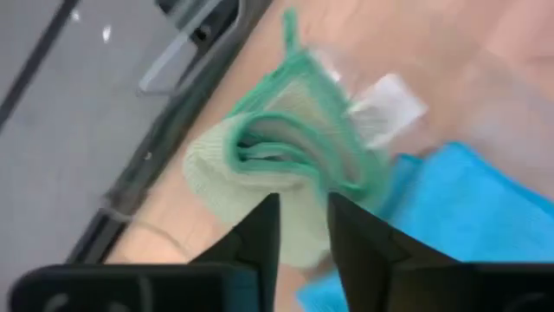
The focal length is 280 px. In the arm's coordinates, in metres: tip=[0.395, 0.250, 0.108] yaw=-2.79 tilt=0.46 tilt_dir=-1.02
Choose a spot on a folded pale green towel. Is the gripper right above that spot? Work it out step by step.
Folded pale green towel: pixel (277, 165)
Where the gripper would land: (307, 197)
Error right in the picture ≈ -0.013 m
Error up in the picture ≈ 0.017 m
Picture right, in the arm's axes = (cos(yaw), sin(yaw)) = (cos(-2.79), sin(-2.79)) = (-0.939, -0.344)
Picture up, in the arm's axes = (-sin(yaw), cos(yaw)) = (0.344, -0.939)
Move = error right * picture right + error up * picture up = -0.013 * (-0.939, -0.344) + 0.017 * (0.344, -0.939) = (0.018, -0.011) m
New position = tip + move = (0.395, 0.250) + (0.018, -0.011) = (0.413, 0.239) m
Distance to move = sqrt(0.018^2 + (-0.011)^2) = 0.021 m
Lined up (within 0.02 m)? 0.021 >= 0.02, so no
